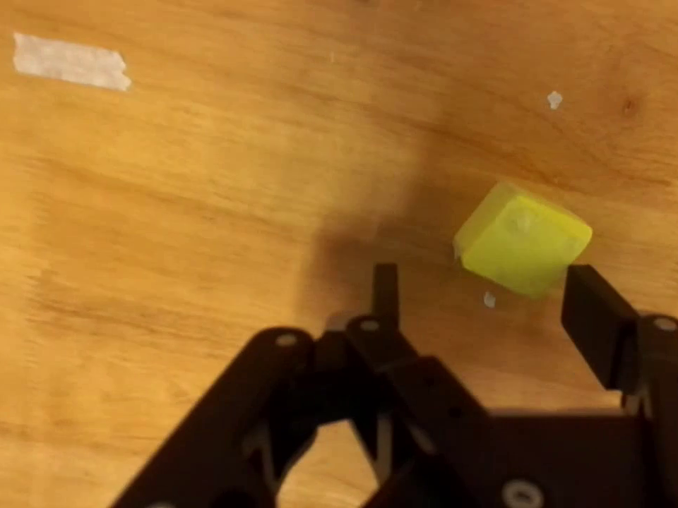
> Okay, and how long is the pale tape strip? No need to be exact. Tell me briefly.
It's 4 cm long.
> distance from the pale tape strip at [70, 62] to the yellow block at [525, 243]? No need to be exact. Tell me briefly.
17 cm
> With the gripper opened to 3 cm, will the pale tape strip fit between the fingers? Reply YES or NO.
YES
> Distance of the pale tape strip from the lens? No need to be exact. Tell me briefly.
Somewhere near 19 cm.
